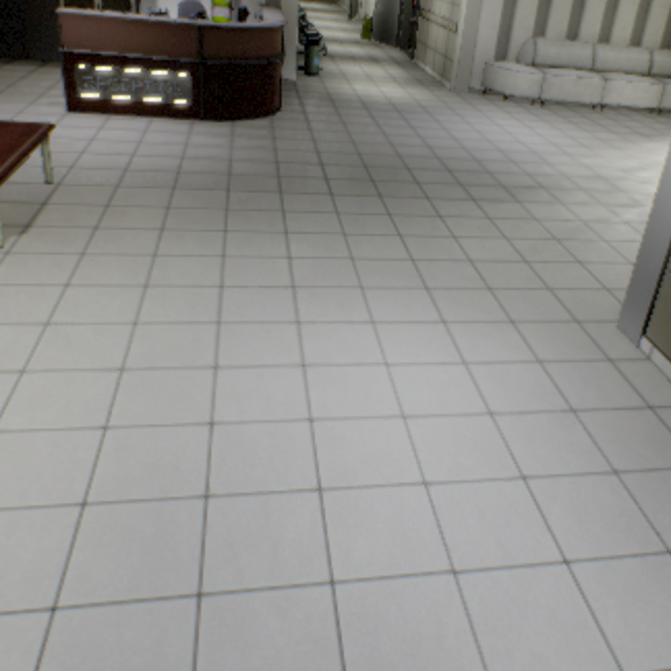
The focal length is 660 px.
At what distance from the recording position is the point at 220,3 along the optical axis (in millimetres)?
10816

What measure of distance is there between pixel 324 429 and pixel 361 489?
45cm

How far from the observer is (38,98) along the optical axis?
889cm

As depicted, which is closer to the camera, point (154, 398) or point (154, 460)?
point (154, 460)

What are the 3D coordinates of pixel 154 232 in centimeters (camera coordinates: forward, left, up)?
(546, 143, 86)

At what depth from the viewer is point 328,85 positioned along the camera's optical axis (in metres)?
11.4

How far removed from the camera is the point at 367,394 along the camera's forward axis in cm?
377

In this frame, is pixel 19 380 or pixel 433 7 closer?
pixel 19 380

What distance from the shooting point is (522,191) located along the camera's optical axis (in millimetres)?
7137

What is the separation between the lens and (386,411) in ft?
12.0

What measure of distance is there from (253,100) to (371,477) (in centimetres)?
682

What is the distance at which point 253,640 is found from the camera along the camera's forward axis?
2.50 m

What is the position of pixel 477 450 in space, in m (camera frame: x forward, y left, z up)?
(3.41, -0.74, -0.57)

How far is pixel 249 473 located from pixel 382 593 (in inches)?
34.0

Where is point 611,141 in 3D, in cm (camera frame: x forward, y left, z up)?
(958, -427, 299)

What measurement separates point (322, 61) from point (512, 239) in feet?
30.9

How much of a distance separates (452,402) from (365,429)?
57cm

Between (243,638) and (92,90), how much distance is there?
7.52m

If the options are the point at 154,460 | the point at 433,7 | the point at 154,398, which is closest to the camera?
the point at 154,460

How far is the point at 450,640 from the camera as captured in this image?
2517mm

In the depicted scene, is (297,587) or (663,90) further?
(663,90)

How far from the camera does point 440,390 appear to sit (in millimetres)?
3842

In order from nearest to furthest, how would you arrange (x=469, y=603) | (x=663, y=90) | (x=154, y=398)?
1. (x=469, y=603)
2. (x=154, y=398)
3. (x=663, y=90)
